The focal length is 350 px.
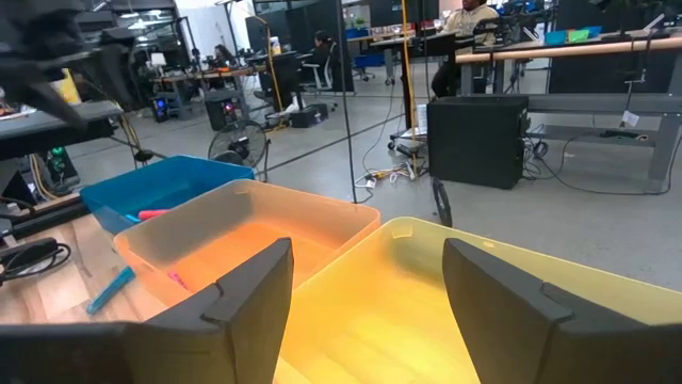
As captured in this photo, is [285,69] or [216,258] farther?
[285,69]

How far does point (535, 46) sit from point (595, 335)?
8.850 ft

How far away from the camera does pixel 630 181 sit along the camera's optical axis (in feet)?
7.043

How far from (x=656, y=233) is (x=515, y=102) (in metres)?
0.987

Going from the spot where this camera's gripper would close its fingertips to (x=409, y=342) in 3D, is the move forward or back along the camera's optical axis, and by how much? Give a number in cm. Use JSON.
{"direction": "forward", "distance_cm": 17.3}

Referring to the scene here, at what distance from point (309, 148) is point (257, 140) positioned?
0.930 meters

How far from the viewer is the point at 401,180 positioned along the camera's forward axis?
2710mm

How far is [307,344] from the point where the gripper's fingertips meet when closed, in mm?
209

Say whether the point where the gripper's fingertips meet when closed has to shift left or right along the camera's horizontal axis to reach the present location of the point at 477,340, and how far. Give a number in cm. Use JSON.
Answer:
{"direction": "right", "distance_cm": 2.4}

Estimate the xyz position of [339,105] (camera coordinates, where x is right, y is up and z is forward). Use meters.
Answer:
(0.034, 1.486, 5.758)

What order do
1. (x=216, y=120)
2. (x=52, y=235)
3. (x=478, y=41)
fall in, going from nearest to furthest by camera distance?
(x=52, y=235) < (x=478, y=41) < (x=216, y=120)

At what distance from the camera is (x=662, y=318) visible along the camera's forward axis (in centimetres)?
22.0

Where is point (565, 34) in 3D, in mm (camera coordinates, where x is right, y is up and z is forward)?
(1443, 1009, 2159)

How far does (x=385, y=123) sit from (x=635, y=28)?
8.259ft

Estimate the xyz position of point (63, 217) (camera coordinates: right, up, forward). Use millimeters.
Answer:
(-505, -42, 630)

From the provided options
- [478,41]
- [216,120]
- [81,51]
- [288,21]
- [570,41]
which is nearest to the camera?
[81,51]

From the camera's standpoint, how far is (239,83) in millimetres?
5450

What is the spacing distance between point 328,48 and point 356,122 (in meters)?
1.317

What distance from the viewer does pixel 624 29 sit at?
6.919ft

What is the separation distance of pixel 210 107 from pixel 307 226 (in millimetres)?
5582

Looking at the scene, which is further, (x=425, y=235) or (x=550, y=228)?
(x=550, y=228)

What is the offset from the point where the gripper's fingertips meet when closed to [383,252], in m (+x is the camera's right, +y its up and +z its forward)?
(0.035, -0.039, 0.231)

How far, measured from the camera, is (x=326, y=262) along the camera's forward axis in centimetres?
29.0

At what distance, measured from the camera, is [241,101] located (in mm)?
5478

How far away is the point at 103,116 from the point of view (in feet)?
1.702

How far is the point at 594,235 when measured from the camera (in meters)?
1.752

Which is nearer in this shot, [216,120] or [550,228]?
[550,228]
